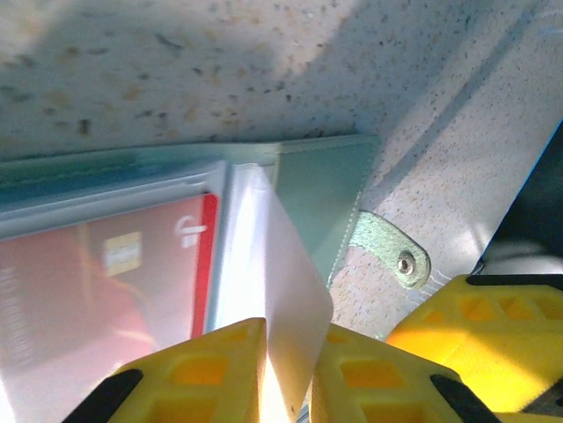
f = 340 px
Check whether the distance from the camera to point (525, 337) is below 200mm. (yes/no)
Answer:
Yes.
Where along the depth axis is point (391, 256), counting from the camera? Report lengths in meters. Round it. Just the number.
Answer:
0.17
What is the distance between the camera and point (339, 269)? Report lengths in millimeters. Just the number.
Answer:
198
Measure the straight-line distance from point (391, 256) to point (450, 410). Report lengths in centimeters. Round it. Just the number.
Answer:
12
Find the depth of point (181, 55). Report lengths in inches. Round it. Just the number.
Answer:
3
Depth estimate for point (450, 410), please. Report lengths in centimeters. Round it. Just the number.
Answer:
5
